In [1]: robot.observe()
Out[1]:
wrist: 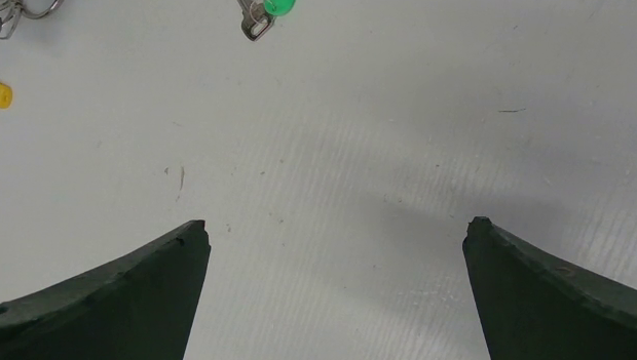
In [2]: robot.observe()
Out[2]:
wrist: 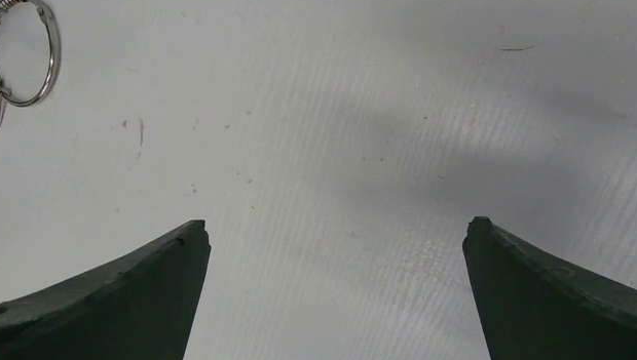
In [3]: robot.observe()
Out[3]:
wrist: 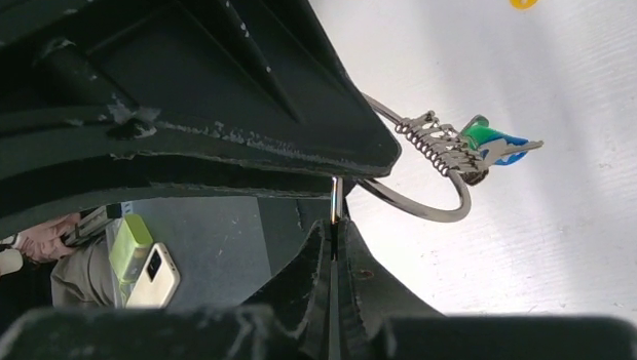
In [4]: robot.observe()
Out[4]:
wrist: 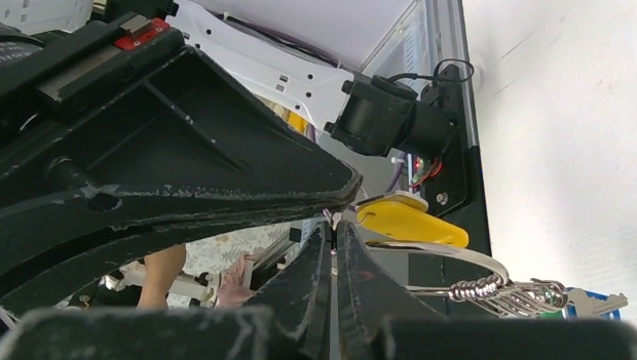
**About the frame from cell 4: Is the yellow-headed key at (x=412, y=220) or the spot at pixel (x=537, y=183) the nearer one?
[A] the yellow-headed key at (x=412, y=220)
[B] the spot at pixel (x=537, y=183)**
[A] the yellow-headed key at (x=412, y=220)

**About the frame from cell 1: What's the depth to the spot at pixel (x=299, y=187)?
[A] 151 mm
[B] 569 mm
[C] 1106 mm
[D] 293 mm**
[D] 293 mm

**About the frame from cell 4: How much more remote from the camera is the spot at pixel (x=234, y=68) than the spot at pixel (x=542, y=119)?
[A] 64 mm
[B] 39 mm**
[A] 64 mm

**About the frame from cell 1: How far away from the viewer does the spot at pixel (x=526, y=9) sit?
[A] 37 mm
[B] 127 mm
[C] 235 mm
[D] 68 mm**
[C] 235 mm

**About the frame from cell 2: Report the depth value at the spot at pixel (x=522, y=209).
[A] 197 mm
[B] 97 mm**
[A] 197 mm

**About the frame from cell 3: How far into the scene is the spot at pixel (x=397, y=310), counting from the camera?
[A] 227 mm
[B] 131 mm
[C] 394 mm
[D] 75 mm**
[D] 75 mm

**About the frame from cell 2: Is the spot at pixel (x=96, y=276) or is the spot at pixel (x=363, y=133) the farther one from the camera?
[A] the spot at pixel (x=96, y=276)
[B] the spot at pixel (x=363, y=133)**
[B] the spot at pixel (x=363, y=133)

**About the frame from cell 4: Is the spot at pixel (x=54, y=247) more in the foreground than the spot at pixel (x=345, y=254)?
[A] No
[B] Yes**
[A] No

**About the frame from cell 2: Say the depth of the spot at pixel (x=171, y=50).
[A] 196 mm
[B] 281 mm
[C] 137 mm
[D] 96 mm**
[B] 281 mm

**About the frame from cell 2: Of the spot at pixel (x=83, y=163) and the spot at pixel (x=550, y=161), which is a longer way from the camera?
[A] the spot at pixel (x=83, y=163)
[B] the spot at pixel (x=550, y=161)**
[A] the spot at pixel (x=83, y=163)

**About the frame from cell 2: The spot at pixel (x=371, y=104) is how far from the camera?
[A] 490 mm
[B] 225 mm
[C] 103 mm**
[B] 225 mm

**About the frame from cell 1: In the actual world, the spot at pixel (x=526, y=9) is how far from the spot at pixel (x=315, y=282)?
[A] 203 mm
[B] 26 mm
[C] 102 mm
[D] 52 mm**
[A] 203 mm

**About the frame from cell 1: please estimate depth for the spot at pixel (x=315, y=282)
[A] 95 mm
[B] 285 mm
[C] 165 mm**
[B] 285 mm

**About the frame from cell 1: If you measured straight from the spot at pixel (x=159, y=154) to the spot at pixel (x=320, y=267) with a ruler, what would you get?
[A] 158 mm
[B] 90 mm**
[A] 158 mm

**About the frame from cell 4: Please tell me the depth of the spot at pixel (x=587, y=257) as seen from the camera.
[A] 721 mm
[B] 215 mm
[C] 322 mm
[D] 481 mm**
[C] 322 mm

